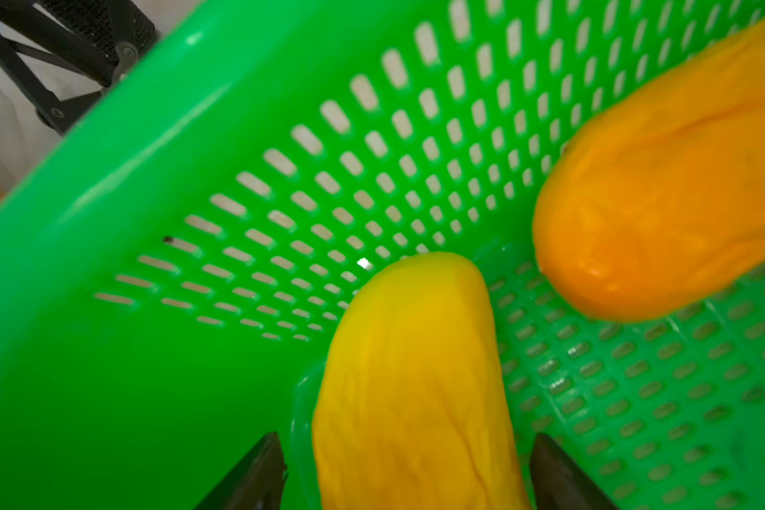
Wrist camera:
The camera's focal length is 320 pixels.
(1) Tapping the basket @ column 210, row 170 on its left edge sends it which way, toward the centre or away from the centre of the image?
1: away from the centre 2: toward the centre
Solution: 2
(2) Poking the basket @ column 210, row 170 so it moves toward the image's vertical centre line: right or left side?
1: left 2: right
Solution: 1
